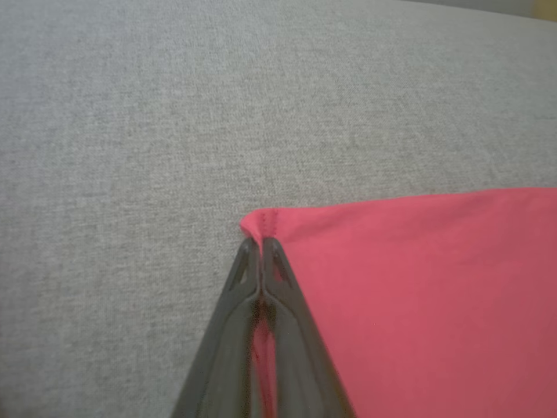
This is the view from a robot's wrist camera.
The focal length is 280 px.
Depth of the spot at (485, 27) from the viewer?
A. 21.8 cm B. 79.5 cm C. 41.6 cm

A. 21.8 cm

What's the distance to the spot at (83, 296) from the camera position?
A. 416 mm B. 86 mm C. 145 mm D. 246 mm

B. 86 mm

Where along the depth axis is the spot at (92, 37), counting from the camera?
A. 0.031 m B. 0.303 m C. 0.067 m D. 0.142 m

D. 0.142 m

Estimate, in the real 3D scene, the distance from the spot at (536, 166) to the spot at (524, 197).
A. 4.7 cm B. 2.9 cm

B. 2.9 cm

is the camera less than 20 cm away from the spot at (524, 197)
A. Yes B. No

A. Yes

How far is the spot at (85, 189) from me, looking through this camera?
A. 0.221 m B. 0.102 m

B. 0.102 m

